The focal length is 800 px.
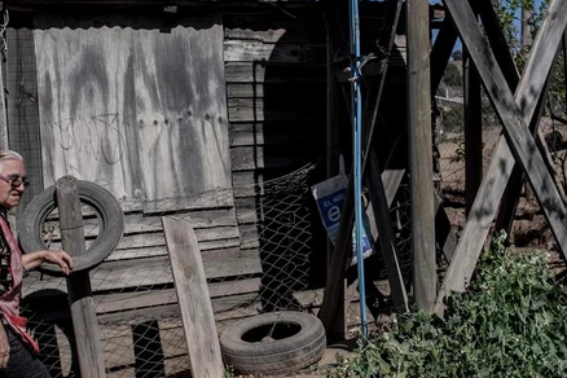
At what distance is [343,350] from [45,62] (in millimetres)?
3140

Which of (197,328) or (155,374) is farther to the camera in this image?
(155,374)

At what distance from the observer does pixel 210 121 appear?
265 inches

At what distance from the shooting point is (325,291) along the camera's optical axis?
19.9ft

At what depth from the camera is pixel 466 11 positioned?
503cm

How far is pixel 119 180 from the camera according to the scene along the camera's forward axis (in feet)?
21.1

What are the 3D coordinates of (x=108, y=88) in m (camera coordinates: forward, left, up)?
(6.40, 1.40, 0.80)

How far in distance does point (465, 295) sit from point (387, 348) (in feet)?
2.00

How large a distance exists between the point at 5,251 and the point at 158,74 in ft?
9.20

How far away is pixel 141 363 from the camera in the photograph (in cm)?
652

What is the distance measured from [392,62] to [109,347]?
323 centimetres

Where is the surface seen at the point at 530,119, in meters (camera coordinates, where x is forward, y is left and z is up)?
(5.36, -1.66, 0.47)

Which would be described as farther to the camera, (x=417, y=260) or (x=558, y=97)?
(x=558, y=97)

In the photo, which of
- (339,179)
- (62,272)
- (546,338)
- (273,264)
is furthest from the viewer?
(273,264)

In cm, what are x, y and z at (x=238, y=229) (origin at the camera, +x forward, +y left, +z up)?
(685, 38, -34)

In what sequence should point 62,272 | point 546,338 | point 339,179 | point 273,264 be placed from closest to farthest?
point 546,338, point 62,272, point 339,179, point 273,264

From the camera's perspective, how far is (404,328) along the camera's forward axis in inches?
189

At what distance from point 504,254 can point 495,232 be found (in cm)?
68

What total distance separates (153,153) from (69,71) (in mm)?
921

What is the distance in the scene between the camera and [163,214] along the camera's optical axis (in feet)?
21.5

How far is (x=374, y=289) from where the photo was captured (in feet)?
23.3

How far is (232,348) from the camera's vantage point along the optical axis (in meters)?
5.48
